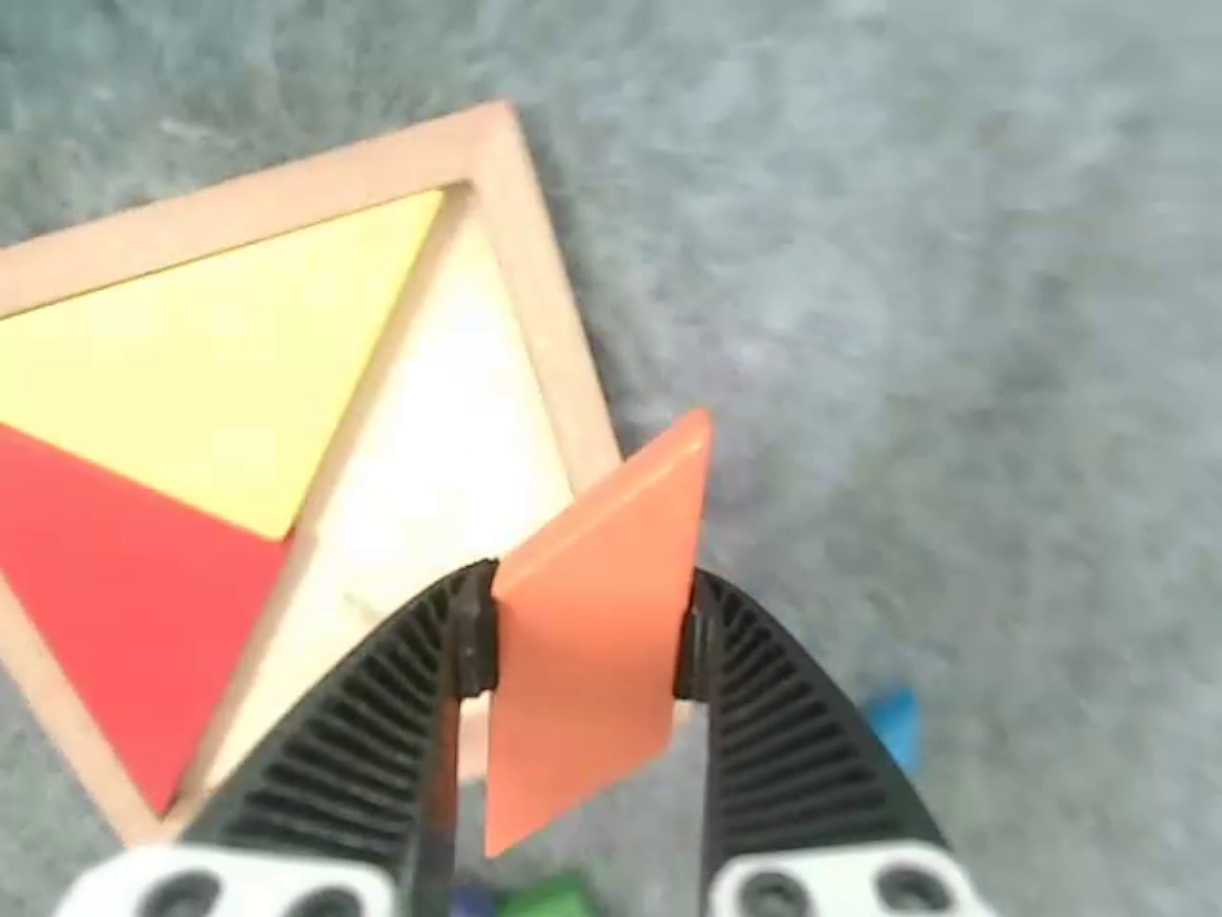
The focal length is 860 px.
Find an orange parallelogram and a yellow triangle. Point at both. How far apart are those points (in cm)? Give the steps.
Orange parallelogram: at (594, 660), depth ≈ 12.6 cm
Yellow triangle: at (251, 365), depth ≈ 15.3 cm
Gap across the image ≈ 7.6 cm
Depth gap = 15.3 - 12.6 = 2.7 cm
Distance = sqrt(gap across the image^2 + depth gap^2) = sqrt(7.6^2 + 2.7^2) = 8.1 cm
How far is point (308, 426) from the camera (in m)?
0.159
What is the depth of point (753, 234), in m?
0.164
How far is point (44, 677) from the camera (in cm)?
16.9
